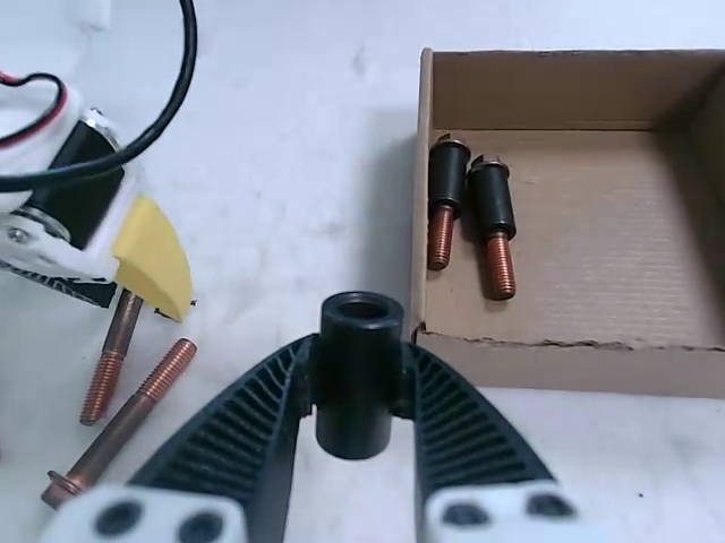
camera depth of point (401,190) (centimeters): 26.9
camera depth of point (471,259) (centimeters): 24.0
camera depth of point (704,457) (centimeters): 19.2
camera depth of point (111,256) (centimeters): 16.2
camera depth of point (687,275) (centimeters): 23.0
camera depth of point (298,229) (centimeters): 25.9
